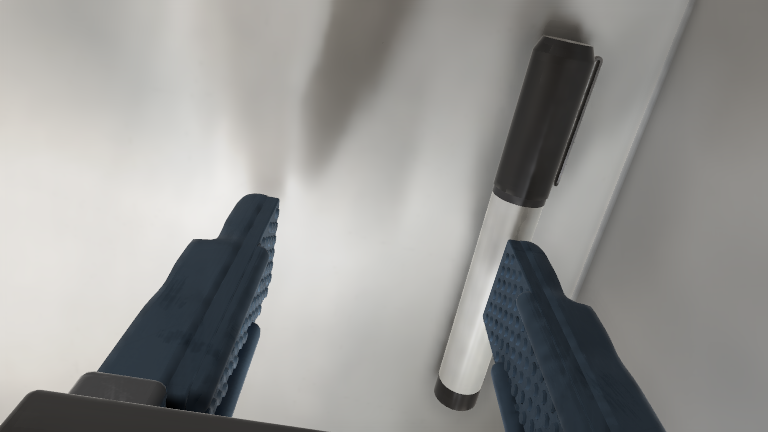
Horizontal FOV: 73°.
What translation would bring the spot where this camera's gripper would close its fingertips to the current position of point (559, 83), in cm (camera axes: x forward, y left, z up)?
(-0.6, -4.9, 5.0)

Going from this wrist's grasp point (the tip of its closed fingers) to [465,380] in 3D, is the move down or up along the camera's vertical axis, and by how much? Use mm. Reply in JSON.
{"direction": "down", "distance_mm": 48}

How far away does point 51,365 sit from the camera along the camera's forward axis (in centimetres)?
19.5

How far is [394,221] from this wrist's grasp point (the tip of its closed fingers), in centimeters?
3.0

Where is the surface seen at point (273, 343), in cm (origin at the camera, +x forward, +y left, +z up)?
(19.9, 4.2, -4.8)

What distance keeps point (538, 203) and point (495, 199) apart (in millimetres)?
13

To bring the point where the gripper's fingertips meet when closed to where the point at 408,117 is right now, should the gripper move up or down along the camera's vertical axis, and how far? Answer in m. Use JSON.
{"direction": "up", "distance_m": 0.044}

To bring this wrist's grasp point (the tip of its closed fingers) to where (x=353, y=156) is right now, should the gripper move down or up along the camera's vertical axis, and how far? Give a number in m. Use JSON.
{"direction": "up", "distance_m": 0.032}

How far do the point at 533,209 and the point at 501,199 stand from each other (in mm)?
10

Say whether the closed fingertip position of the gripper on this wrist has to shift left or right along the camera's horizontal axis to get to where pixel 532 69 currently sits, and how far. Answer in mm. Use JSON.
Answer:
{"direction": "right", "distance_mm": 42}

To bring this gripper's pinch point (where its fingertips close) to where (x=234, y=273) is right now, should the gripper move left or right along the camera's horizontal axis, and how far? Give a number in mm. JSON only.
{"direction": "left", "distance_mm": 32}

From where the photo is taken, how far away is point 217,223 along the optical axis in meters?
0.176

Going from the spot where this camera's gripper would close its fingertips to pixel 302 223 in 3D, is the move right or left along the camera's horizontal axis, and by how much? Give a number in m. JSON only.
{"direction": "left", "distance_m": 0.029}

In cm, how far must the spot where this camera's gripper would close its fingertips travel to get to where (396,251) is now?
3.3

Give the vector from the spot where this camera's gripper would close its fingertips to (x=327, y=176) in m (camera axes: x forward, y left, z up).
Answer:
(0.019, 0.019, 0.026)

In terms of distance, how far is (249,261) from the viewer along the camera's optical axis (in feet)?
0.372

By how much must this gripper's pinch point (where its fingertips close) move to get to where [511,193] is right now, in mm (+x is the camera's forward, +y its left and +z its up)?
(9, -39, 20)

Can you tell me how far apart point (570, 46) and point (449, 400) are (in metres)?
0.131

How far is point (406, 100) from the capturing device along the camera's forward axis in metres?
0.164

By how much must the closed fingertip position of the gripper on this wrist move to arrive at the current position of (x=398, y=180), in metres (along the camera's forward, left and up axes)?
(0.022, -0.004, 0.025)
